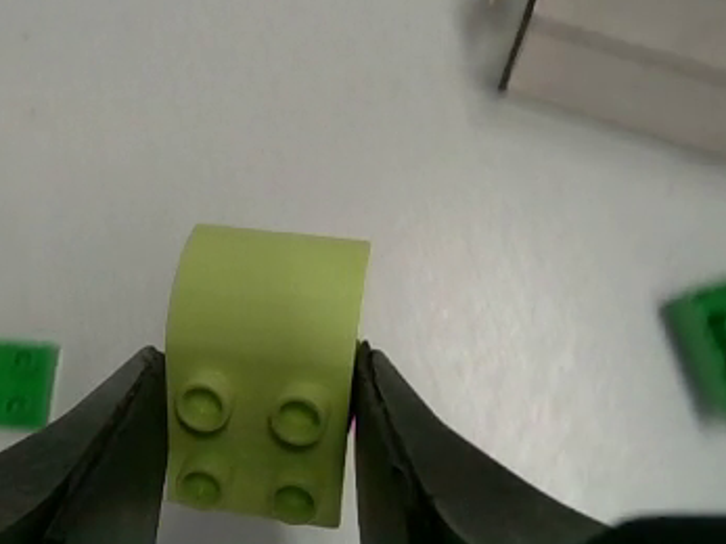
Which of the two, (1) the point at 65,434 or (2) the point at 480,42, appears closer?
(1) the point at 65,434

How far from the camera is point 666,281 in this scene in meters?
0.306

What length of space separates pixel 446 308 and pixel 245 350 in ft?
0.585

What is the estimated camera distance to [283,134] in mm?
318

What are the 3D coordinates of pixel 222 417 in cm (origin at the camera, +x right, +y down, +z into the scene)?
(-2.3, 2.4, 13.3)

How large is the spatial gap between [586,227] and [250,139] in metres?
0.132

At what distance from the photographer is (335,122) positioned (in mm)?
319

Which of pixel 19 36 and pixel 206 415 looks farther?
pixel 19 36

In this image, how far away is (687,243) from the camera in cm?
30.9

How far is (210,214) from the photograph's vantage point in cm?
31.2

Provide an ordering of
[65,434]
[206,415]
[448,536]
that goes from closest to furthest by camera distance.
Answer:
[448,536] < [65,434] < [206,415]

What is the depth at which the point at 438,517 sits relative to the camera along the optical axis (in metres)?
0.076

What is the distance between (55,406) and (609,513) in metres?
0.203

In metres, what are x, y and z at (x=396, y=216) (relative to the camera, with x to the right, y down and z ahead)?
(0.012, -0.021, 0.311)

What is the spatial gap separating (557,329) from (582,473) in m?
0.051

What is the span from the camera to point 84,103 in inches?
12.64

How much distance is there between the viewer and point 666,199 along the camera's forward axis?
313mm
